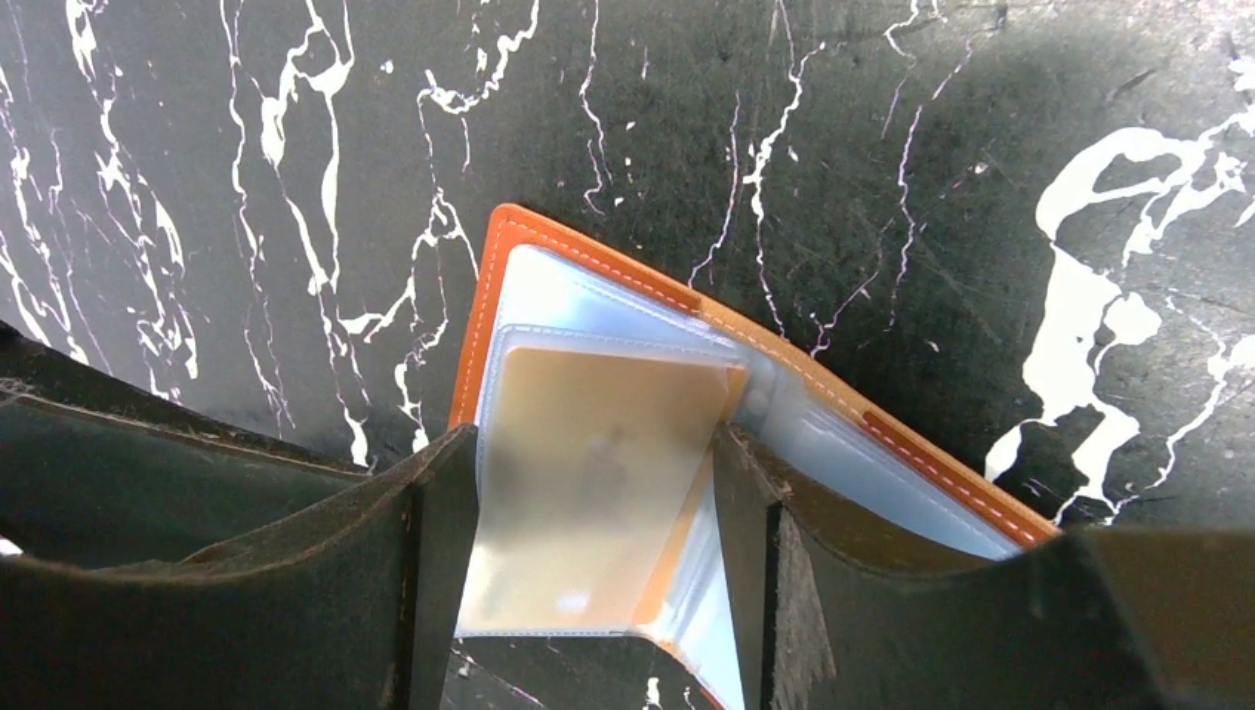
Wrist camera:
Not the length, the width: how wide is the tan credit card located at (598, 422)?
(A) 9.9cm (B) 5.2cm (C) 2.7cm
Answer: (B) 5.2cm
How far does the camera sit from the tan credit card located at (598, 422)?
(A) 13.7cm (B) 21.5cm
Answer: (A) 13.7cm
